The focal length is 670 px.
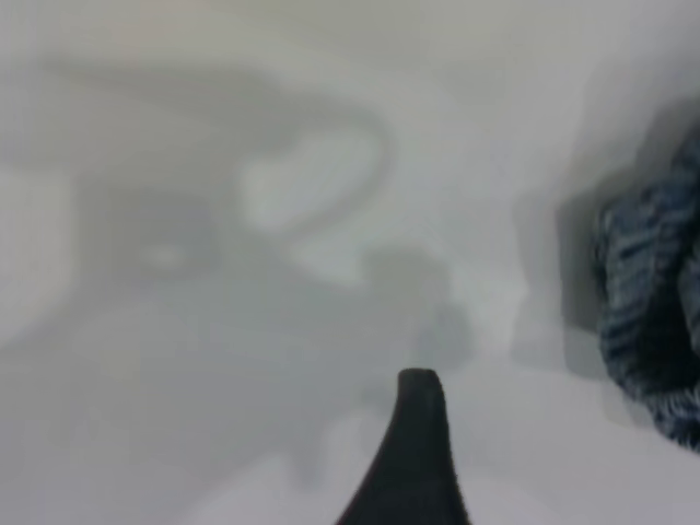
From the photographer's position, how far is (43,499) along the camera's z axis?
0.197 metres

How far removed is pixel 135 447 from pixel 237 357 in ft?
0.132

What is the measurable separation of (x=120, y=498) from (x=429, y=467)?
0.145 meters

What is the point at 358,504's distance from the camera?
0.270 ft

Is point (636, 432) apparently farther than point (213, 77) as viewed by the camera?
Yes

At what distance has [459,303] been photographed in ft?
0.763

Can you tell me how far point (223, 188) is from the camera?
202mm

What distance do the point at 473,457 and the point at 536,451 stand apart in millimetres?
26

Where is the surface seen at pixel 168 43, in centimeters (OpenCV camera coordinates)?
(-5.3, -6.4, 19.1)

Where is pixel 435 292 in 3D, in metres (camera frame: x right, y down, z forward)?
(0.027, 0.008, 0.229)

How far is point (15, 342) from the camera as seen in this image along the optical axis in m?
0.189

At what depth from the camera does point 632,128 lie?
0.244m

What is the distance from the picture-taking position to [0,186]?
0.183 m

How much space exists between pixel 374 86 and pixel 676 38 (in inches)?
4.64

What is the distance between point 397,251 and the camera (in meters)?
0.223

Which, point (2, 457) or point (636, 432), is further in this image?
point (636, 432)

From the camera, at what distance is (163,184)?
7.73 inches

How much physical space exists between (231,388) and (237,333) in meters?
0.018

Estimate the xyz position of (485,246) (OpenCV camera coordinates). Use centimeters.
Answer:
(4.4, -0.8, 23.3)

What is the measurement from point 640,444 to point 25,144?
24.1 cm
